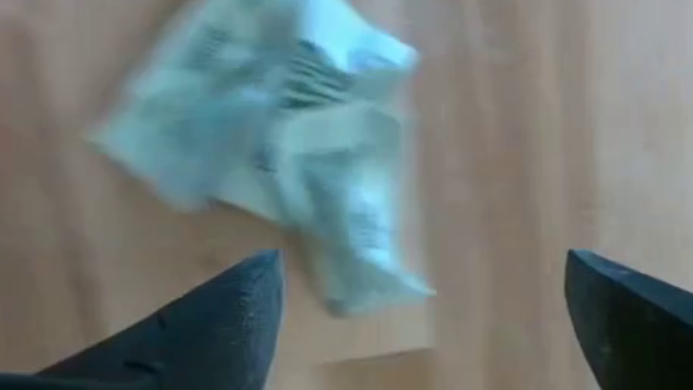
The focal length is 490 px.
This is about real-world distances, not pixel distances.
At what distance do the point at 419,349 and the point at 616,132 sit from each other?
3.35 inches

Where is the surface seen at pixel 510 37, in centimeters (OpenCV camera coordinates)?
(4.5, -4.3, 13.1)

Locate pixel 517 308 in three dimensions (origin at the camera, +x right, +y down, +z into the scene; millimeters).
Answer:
(51, 34, 142)

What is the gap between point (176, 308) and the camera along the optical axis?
8.0 centimetres

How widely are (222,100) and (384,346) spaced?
81 mm

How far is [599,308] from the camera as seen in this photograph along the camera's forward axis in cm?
8.9

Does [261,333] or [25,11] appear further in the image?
[25,11]

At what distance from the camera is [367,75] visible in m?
0.126

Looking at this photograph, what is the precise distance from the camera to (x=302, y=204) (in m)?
0.131

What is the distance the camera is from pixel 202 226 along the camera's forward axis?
13.5 centimetres

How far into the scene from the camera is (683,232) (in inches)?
5.56

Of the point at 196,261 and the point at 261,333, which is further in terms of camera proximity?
the point at 196,261

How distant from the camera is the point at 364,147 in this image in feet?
0.432

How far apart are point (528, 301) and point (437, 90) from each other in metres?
0.067

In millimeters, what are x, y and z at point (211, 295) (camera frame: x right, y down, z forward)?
(-22, 17, 85)

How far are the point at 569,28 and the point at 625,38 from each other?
0.017 m

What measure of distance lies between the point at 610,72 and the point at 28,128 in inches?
6.17

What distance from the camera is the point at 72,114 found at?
0.425ft

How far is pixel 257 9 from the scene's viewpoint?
0.124 meters

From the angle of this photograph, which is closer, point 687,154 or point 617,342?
point 617,342
